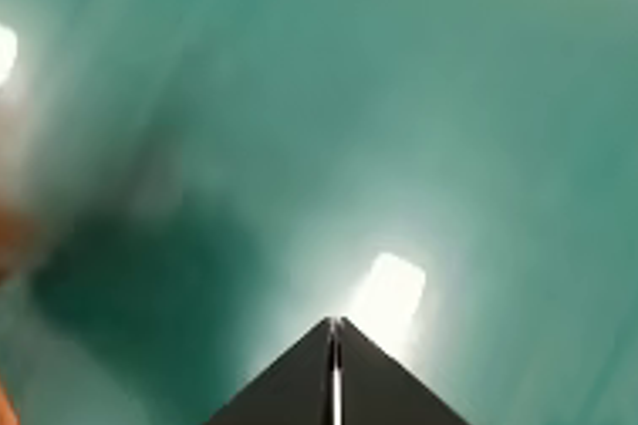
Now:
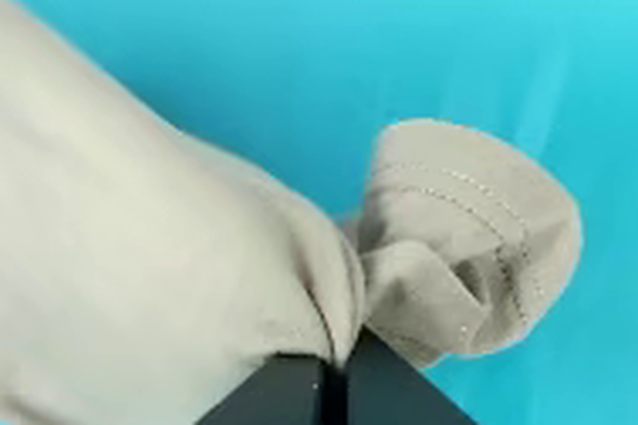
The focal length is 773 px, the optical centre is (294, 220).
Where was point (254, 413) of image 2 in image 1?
on the gripper
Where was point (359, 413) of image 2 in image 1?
on the gripper
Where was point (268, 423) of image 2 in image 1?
on the gripper
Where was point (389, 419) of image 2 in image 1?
on the gripper
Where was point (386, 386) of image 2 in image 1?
on the gripper
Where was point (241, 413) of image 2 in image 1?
on the gripper
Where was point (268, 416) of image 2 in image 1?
on the gripper
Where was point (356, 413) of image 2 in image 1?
on the gripper
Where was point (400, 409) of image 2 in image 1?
on the gripper
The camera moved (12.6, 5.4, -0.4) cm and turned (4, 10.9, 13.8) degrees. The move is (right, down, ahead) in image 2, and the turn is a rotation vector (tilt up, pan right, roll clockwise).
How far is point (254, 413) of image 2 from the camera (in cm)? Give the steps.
Match in image 1: it moves with the camera, so can't triangulate
Depth by eye ≈ 12.0 cm
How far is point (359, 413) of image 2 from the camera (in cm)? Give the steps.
Match in image 1: it moves with the camera, so can't triangulate
Depth by eye ≈ 12.3 cm
